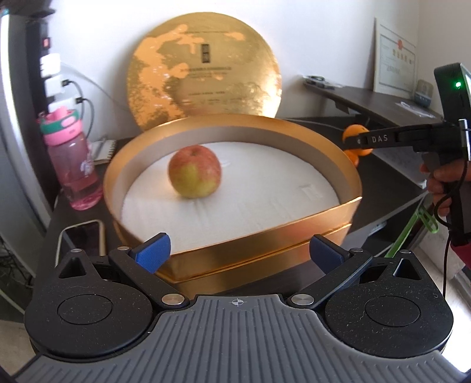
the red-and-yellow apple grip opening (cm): 7.6
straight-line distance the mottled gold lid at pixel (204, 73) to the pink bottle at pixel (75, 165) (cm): 32.0
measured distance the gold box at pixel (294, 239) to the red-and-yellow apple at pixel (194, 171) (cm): 15.4
